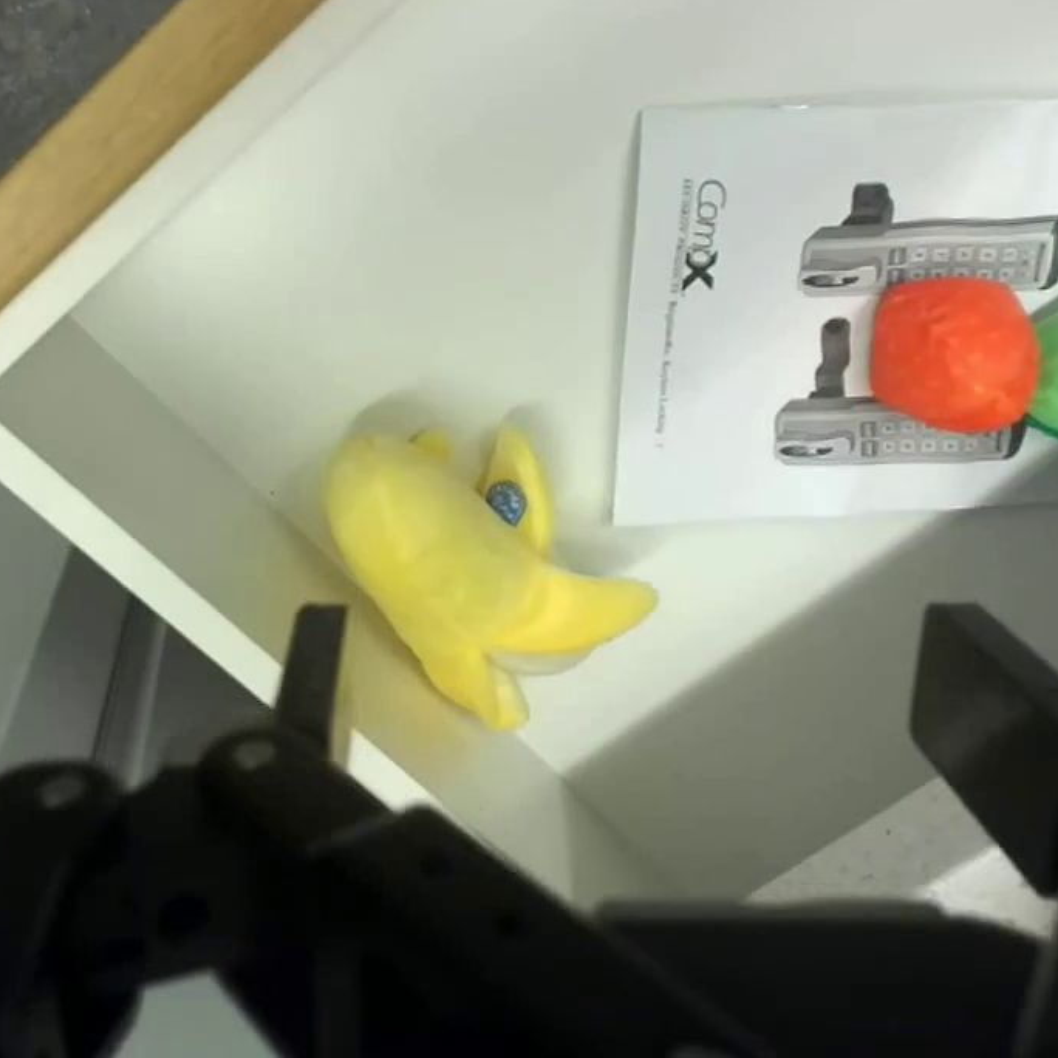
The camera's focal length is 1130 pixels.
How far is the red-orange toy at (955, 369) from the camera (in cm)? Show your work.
Physical size ≈ 5.0 cm
Edges: (955, 277), (955, 432)
Size in the image = 432 - 277 = 155 px
Depth = focal length × physical size / size in the image = 1130 × 5.0 / 155 = 36.5 cm
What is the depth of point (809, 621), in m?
0.451
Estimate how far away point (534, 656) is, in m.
0.402
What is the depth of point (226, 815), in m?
0.110
